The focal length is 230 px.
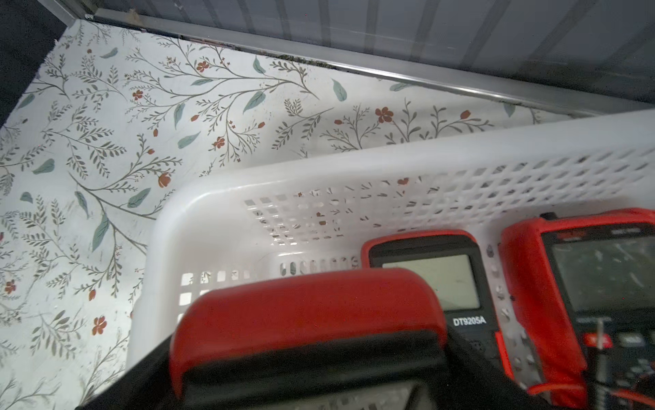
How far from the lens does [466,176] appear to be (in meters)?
0.134

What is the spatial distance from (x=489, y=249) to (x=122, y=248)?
1.202 ft

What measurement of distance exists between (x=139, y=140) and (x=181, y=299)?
0.764 feet

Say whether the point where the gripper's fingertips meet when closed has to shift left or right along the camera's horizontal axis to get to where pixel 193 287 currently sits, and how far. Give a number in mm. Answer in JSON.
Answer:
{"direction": "left", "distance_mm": 84}

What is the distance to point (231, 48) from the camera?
0.311 m

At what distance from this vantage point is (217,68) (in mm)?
298

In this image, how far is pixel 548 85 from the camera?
25.3 cm

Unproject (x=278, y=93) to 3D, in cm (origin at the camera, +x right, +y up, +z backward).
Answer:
(-4.7, 12.1, -27.5)

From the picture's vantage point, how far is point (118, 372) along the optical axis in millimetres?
220

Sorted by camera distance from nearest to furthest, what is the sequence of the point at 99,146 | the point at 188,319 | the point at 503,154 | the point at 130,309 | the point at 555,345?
the point at 188,319 → the point at 503,154 → the point at 555,345 → the point at 130,309 → the point at 99,146

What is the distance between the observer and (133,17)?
0.358 meters

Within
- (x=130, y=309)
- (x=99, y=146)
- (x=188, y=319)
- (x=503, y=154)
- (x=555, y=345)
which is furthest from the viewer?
(x=99, y=146)

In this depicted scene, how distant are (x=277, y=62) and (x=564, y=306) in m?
0.334

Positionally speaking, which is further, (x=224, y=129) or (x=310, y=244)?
(x=224, y=129)

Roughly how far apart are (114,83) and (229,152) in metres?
0.212

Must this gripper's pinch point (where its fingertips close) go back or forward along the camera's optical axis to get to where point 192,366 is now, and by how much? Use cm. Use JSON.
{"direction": "back", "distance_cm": 3.9}

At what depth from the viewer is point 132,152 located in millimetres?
283

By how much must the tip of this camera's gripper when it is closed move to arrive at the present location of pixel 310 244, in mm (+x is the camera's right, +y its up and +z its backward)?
(-7, 16, -109)

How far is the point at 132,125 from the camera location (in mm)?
294

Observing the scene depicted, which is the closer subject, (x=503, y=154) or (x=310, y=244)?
(x=503, y=154)

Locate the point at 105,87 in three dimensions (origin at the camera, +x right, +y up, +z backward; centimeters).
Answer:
(-29.5, 14.8, -31.8)

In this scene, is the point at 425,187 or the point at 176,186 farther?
the point at 176,186

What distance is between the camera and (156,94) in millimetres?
302

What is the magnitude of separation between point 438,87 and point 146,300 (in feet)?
1.019

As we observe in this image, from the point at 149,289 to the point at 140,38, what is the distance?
373 millimetres

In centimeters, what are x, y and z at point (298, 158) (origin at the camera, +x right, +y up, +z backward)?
(-2.2, 4.5, -25.0)

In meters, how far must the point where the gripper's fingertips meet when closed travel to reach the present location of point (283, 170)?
0.080
